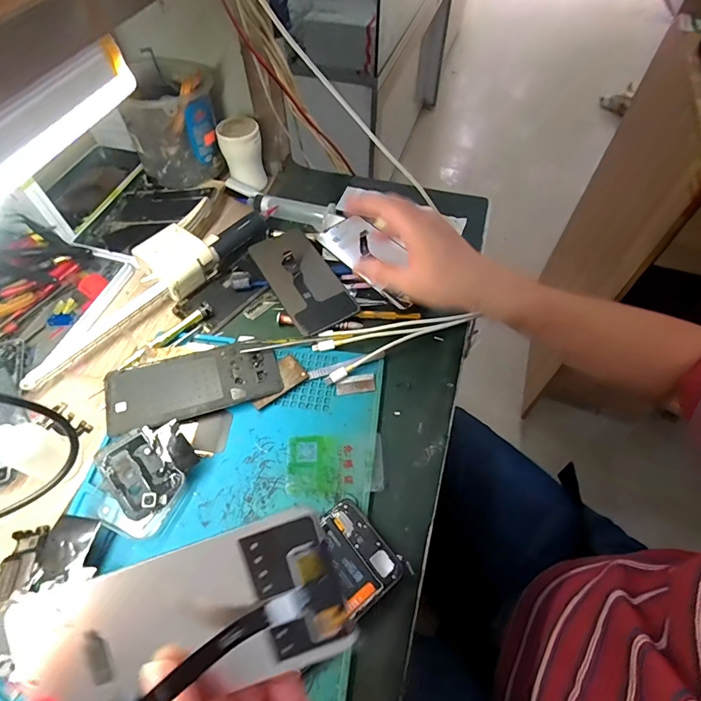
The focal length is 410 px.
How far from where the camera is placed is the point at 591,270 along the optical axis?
110.9 centimetres

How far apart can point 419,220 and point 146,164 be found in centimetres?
41.4

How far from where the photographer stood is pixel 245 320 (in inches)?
18.36

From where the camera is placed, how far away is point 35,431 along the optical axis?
339 mm

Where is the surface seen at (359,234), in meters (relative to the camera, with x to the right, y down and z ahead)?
(0.011, -0.137, 0.492)

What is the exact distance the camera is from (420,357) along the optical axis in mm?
435

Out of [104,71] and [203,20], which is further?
[203,20]

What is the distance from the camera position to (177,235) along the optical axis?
18.18 inches

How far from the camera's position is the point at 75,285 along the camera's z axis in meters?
0.49

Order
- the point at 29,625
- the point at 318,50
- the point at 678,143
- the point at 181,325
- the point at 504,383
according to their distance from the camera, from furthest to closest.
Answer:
1. the point at 504,383
2. the point at 318,50
3. the point at 678,143
4. the point at 181,325
5. the point at 29,625

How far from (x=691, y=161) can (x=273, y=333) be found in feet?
2.69

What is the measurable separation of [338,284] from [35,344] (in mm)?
336

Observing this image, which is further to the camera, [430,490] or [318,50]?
[318,50]

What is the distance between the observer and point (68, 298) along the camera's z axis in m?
0.49

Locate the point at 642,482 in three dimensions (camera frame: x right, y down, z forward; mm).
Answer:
(778, 353, 1087)

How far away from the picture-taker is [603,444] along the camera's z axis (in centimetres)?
111.8

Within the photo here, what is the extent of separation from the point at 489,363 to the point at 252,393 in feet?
3.12

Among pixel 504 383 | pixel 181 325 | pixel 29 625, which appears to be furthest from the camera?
pixel 504 383

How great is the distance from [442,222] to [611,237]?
0.85 meters

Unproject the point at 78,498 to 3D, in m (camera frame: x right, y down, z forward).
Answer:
(-0.232, 0.126, 0.354)

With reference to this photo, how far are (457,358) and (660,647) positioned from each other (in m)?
0.27

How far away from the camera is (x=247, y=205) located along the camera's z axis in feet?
1.83

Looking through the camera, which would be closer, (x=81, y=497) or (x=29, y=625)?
(x=29, y=625)
